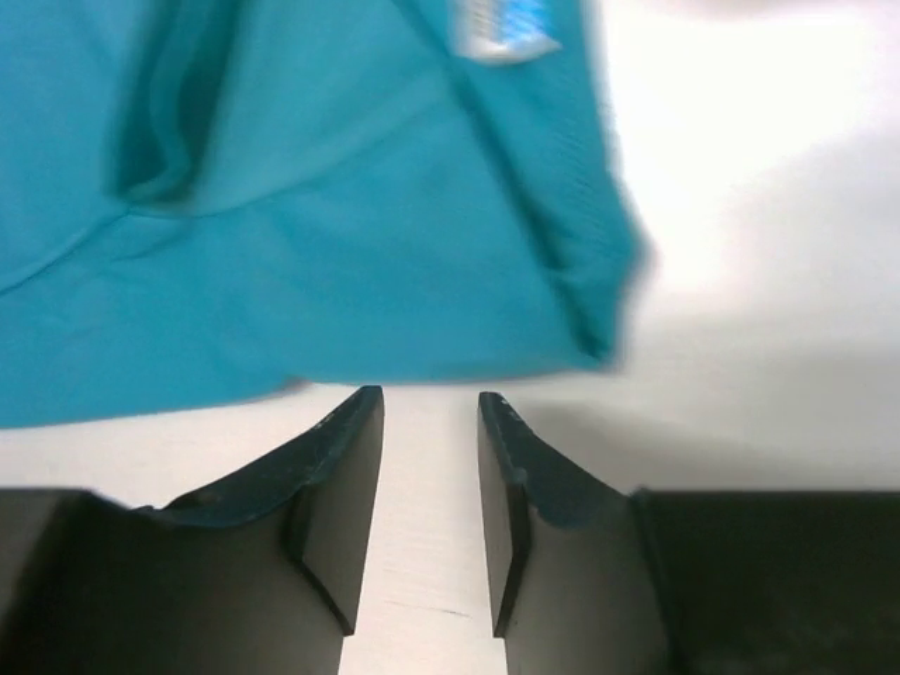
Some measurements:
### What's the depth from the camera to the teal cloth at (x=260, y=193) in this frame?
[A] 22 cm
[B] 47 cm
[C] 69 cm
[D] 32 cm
A

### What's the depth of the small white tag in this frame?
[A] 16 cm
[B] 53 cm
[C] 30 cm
A

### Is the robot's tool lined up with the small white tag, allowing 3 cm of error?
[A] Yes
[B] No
B

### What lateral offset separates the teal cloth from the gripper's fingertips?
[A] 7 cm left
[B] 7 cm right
A

